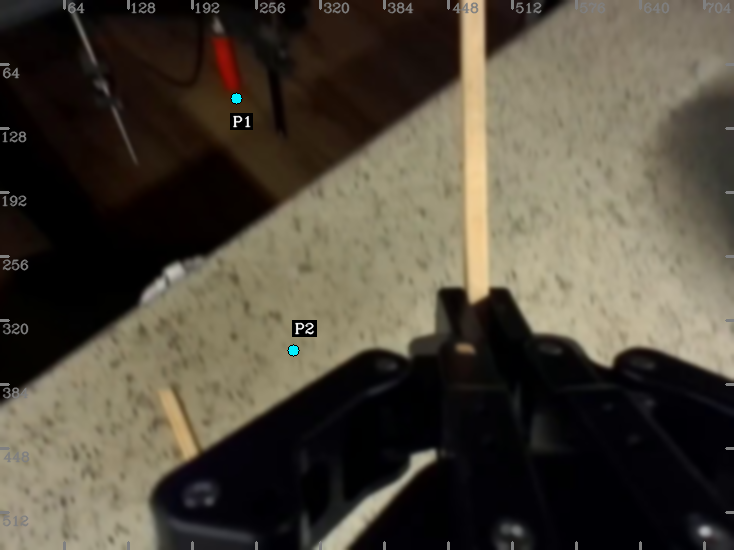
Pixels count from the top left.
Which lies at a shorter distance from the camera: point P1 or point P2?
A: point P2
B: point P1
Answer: A: point P2
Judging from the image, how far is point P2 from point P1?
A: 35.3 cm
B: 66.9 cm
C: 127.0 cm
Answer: C: 127.0 cm
